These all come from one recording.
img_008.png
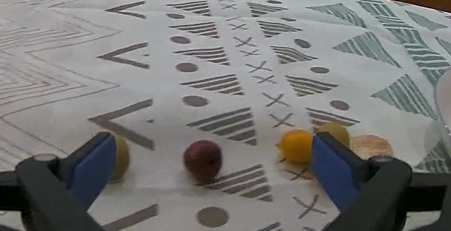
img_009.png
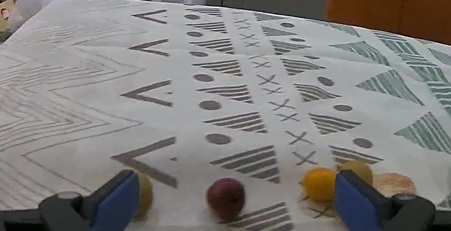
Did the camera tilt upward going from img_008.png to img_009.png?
yes

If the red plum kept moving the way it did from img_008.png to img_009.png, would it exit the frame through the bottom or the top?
the bottom

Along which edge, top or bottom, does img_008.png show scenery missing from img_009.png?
bottom

